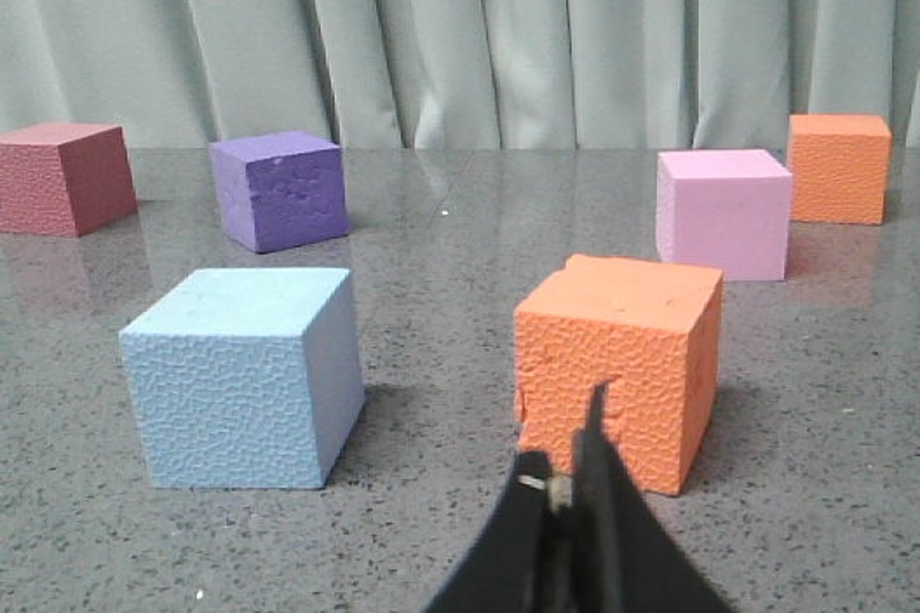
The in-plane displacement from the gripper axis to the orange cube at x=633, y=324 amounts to 2.2 centimetres to the right and 3.9 centimetres down.
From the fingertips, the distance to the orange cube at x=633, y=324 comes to 15.8 centimetres.
